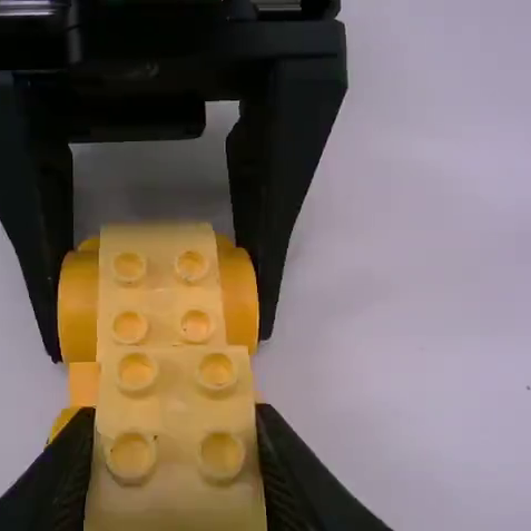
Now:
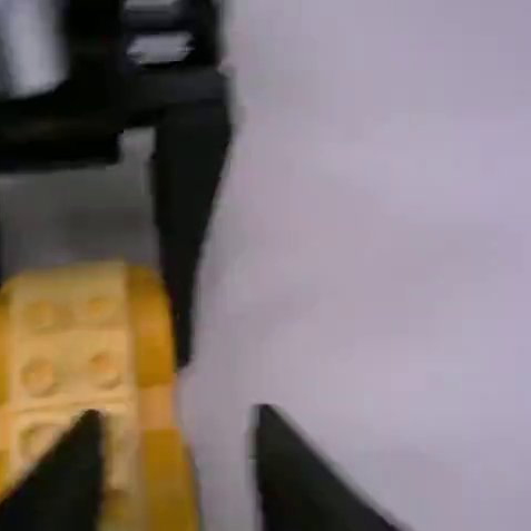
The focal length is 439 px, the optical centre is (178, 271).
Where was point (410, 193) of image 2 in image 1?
[516, 182]
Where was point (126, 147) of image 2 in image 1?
[209, 120]
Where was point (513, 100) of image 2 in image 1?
out of view
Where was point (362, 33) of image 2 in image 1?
[459, 19]
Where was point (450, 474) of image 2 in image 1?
out of view
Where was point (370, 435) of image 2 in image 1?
[482, 432]
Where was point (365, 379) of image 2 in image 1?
[474, 371]
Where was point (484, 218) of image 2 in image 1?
out of view
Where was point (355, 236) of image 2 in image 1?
[458, 222]
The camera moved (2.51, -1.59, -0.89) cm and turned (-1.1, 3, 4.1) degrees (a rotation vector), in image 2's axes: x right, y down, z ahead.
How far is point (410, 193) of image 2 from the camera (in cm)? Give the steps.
In image 1: (516, 182)
Lens distortion: too large to triangulate
Depth ≈ 20.4 cm
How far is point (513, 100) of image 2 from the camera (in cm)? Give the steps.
In image 1: out of view, so can't triangulate
Depth ≈ 23.9 cm
